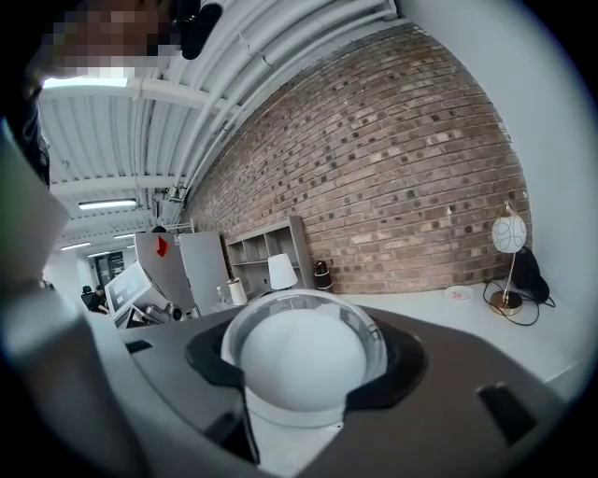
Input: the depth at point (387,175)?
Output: 25.3 in.
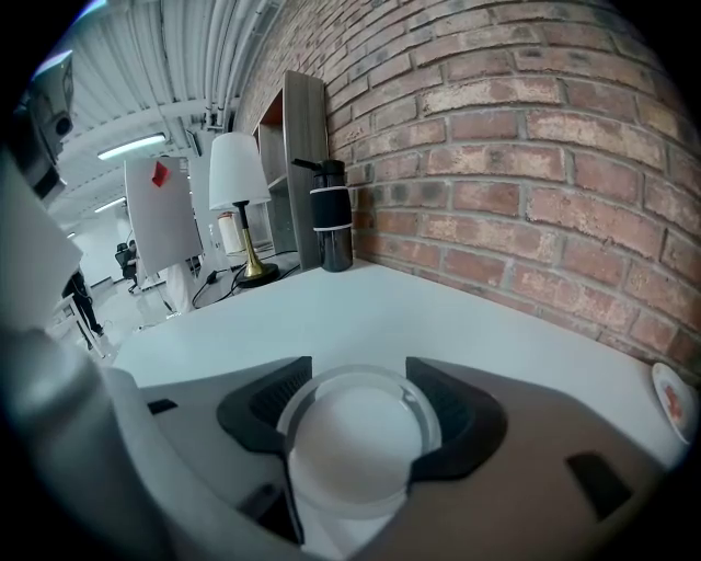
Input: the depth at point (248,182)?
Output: 12.2 in.
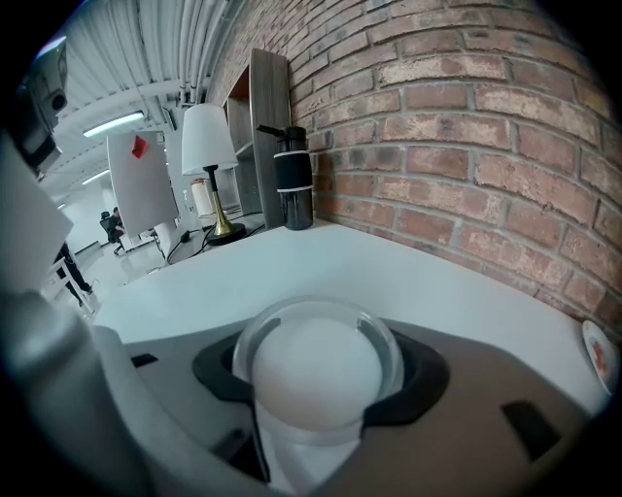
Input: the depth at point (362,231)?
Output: 14.0 in.
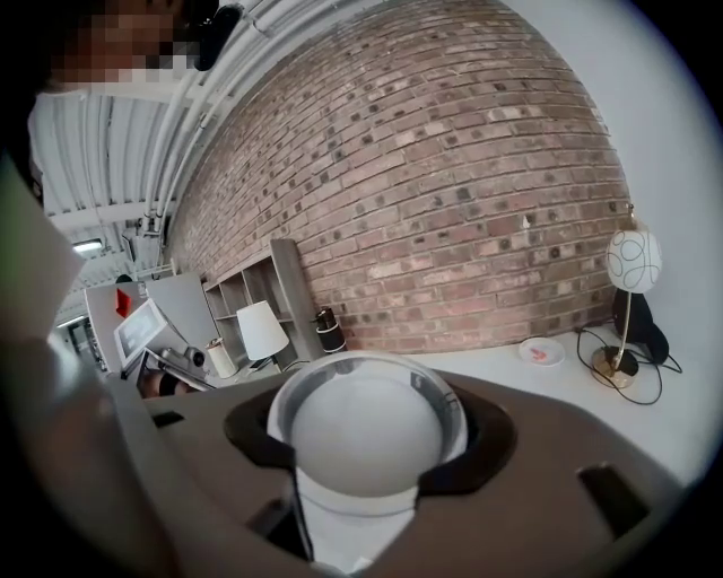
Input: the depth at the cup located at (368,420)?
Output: 3.0 in.
